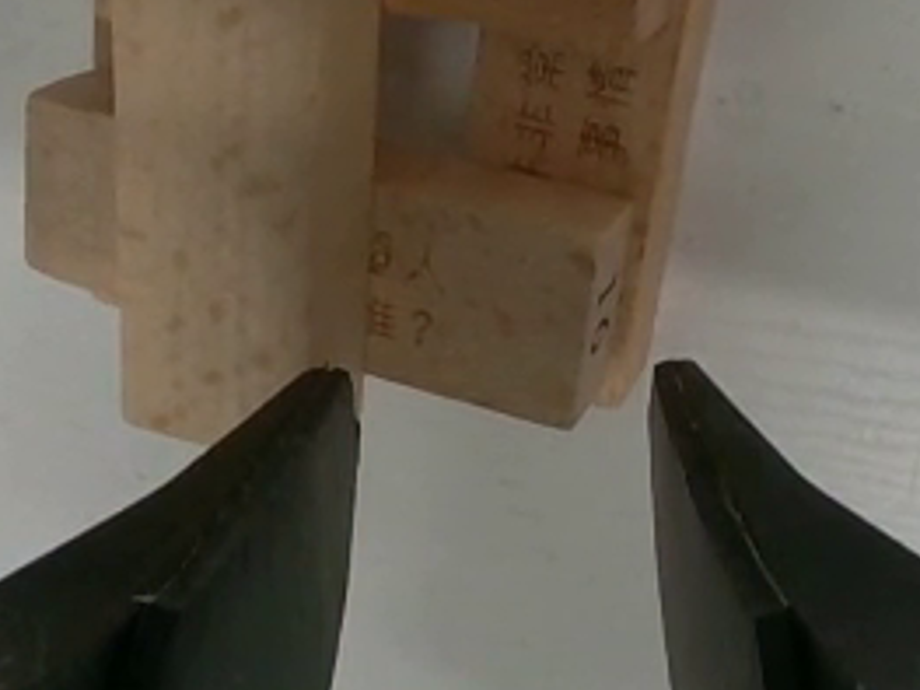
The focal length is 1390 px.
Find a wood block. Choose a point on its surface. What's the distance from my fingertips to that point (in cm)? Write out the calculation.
Where the fingertips would meet: at (500, 392), depth ≈ 14.9 cm
Wood block: at (498, 264), depth ≈ 15.3 cm
Ahead = object depth − fingertip depth = 15.3 − 14.9 = 0.4 cm
Right of the fingertips ≈ 0.0 cm
Down from the fingertips ≈ -1.4 cm
Straight-line distance = √(ahead² + right² + down²) = √(0.4² + 0.0² + (-1.4)²) = 1.5 cm
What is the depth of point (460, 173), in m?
0.161
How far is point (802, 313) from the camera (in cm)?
17.5
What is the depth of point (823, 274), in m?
0.172
